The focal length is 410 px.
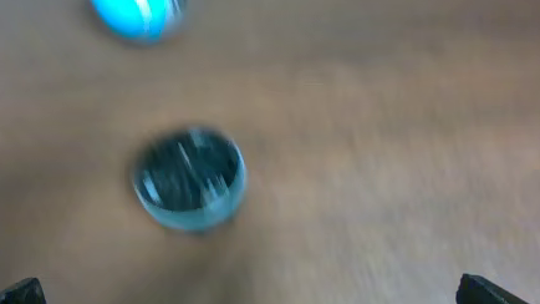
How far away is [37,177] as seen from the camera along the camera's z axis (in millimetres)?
209

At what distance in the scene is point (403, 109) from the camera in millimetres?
242

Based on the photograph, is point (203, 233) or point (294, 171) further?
point (294, 171)

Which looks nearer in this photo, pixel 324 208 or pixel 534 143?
pixel 324 208

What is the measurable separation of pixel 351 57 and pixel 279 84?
5.1 centimetres

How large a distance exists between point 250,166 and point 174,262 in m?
0.063

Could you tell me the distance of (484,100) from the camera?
0.811ft

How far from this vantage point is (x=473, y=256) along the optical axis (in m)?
0.197

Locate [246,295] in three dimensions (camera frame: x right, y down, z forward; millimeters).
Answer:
(-11, 65, 182)

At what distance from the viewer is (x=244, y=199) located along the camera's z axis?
207 millimetres

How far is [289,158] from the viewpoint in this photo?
22.1 cm

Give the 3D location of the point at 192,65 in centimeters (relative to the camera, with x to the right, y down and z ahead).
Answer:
(-5.0, -5.5, 25.5)

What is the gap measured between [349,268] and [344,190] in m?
0.041

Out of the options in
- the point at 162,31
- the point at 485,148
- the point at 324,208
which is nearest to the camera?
the point at 324,208

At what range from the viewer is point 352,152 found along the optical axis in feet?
0.738

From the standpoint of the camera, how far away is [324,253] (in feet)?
0.638

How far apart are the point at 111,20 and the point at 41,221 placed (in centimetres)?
12.4

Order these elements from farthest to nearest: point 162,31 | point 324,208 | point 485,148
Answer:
1. point 162,31
2. point 485,148
3. point 324,208

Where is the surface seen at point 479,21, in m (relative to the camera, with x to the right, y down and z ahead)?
(0.142, -0.088, 0.284)

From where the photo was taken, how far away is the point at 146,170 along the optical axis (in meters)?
0.189

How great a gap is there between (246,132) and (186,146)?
0.044m

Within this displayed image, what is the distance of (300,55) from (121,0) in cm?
11.4
